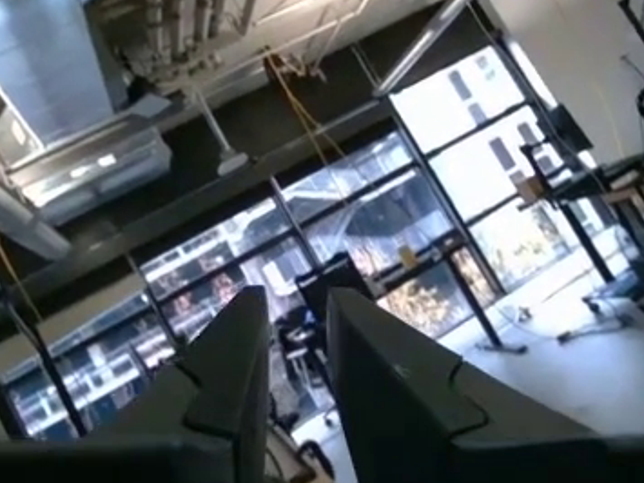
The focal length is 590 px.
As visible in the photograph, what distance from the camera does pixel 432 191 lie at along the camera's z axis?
17.864 ft

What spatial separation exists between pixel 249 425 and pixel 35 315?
5387 millimetres

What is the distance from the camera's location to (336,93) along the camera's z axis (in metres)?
5.500

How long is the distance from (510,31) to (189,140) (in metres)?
2.858

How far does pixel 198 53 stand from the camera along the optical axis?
408.5cm

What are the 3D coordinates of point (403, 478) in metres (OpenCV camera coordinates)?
(0.010, 0.029, 0.077)

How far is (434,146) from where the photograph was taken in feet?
17.792

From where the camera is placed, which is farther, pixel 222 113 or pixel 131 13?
pixel 222 113

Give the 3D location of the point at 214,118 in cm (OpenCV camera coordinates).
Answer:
(-98.2, -111.9, 530.5)

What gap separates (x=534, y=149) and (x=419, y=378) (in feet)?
17.152

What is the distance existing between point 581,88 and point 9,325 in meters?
4.838

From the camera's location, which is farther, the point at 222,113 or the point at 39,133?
the point at 222,113

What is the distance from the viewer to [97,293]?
5014 millimetres

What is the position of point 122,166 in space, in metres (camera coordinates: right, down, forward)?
(-1.691, -0.636, 4.848)

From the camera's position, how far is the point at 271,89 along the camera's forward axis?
548.5 centimetres

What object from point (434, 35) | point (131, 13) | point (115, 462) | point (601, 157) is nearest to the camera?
point (115, 462)

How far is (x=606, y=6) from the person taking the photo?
432.0 centimetres

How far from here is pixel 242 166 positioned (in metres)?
5.310

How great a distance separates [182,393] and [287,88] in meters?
5.586

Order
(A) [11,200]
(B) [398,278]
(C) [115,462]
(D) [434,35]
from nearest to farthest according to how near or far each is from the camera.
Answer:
(C) [115,462], (A) [11,200], (D) [434,35], (B) [398,278]

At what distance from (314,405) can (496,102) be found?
3124mm

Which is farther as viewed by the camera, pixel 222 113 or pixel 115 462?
pixel 222 113

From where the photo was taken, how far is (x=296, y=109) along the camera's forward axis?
5.422 m
